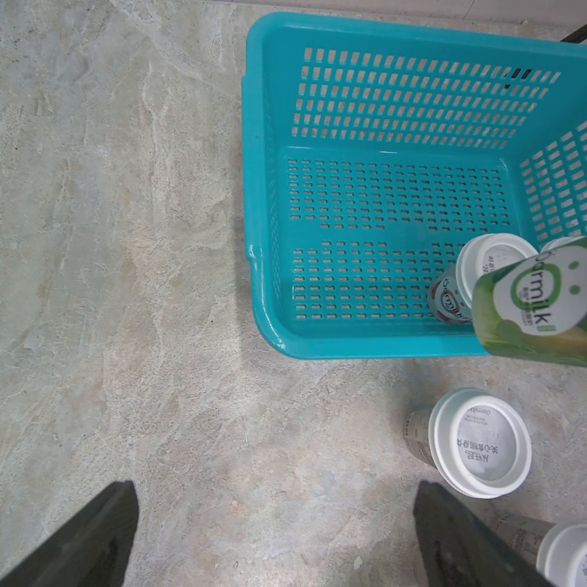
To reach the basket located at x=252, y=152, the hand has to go left.
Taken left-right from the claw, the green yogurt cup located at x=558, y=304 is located 12.4 centimeters to the right.
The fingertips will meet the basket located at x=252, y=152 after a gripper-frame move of 1.8 centimeters to the left, 7.4 centimeters up and 19.0 centimeters forward.
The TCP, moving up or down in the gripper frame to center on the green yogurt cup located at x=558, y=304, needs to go 2.3 centimeters up.
